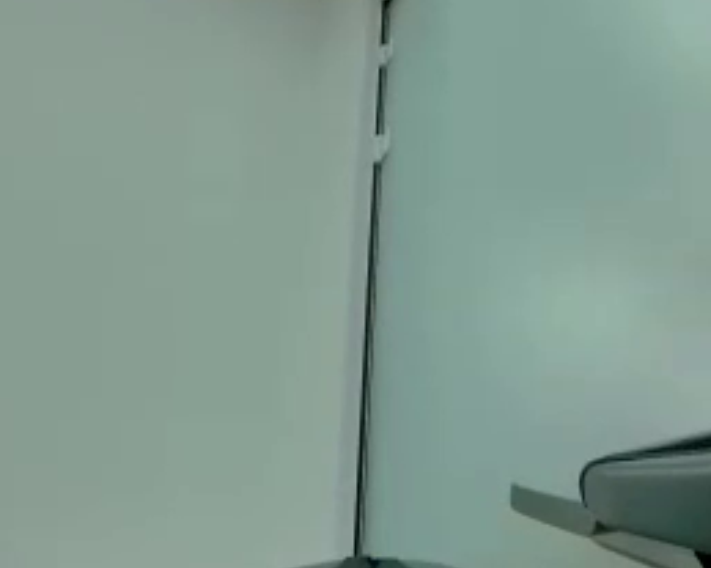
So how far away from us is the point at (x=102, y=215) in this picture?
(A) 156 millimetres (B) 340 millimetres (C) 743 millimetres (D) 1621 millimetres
C
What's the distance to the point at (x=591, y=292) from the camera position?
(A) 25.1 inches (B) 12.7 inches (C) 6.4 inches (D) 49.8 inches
A
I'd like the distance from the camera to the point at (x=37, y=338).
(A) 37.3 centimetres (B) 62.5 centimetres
B
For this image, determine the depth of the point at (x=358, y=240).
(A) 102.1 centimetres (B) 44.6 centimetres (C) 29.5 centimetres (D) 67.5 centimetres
A
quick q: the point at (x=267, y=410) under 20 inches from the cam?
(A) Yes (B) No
B
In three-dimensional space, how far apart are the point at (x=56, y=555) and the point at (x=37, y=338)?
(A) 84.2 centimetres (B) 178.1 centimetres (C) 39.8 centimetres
C
